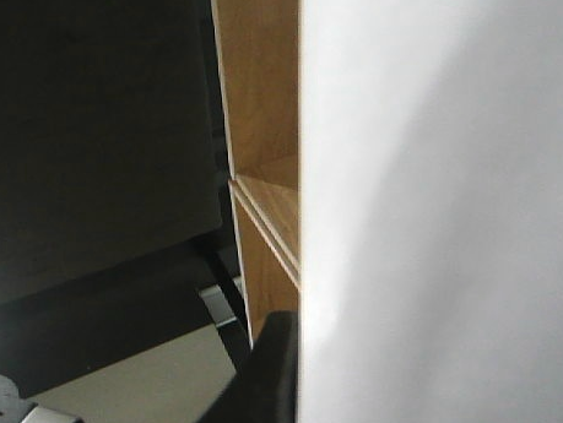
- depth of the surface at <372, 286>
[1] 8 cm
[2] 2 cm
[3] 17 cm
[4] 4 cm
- [1] 8 cm
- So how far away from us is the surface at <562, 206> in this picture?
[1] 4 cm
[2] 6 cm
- [2] 6 cm
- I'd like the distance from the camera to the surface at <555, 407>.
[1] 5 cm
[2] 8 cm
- [2] 8 cm
